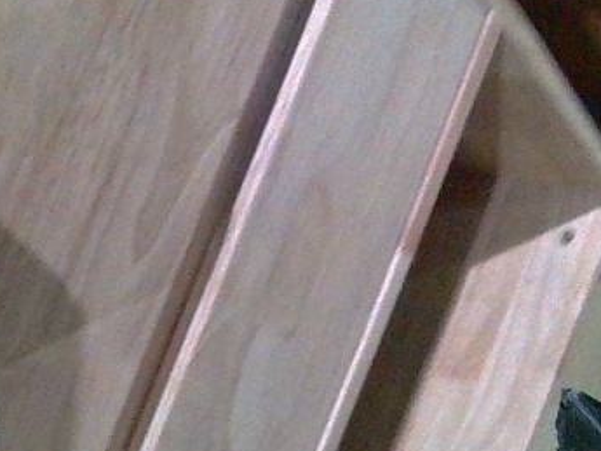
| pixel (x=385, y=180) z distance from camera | 37.0 cm |
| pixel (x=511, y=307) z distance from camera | 63.4 cm |
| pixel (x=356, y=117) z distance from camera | 33.9 cm |
